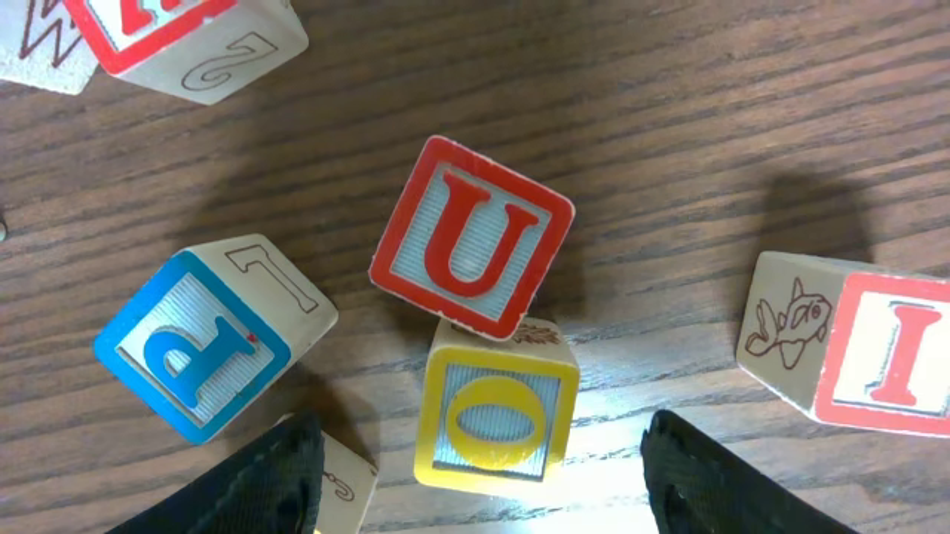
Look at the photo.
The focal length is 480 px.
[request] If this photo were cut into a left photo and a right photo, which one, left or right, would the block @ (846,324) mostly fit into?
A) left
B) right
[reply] B
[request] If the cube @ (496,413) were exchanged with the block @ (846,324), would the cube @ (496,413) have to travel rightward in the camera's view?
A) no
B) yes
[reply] B
